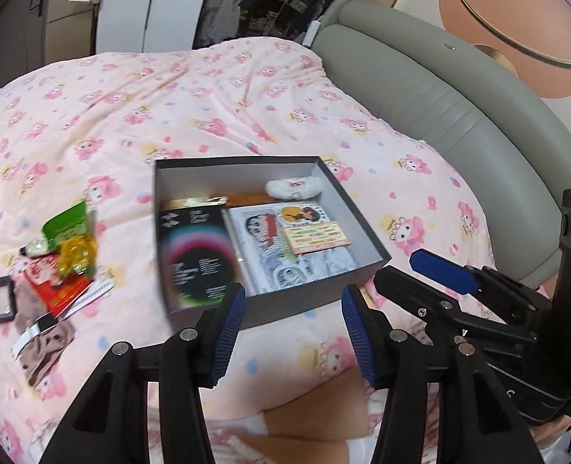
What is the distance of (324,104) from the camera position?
684 millimetres

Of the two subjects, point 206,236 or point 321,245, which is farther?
point 321,245

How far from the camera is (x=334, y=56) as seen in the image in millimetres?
925

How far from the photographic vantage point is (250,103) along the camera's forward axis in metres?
0.64

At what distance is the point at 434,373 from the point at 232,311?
85 mm

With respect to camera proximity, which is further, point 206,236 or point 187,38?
point 187,38

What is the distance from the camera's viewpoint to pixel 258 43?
2.711 feet

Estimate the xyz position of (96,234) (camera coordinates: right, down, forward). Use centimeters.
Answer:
(-31.1, 0.6, 30.4)

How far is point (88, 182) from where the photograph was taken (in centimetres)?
34.1

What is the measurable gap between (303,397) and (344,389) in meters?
0.06

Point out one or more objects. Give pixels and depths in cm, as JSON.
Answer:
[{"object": "pink bedspread", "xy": [174, 102], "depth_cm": 57.0}, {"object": "dark box", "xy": [293, 305], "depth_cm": 29.8}]

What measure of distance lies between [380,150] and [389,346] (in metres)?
0.59

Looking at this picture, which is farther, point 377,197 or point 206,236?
point 377,197

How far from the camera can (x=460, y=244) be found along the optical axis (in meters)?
0.41

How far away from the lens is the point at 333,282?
291mm

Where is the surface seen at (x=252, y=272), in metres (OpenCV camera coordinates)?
(-0.045, 0.056, 0.325)

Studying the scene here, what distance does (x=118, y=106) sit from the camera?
0.48 metres

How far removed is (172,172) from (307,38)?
1.23 m
